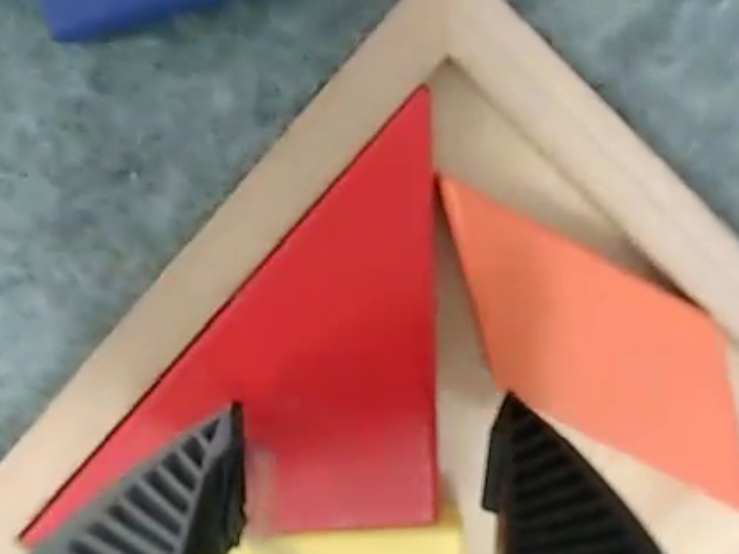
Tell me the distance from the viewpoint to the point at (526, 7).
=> 11.9 cm.
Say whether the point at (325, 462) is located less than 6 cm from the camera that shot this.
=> No.
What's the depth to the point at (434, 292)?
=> 11.8 cm.
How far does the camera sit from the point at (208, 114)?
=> 11.9 cm.
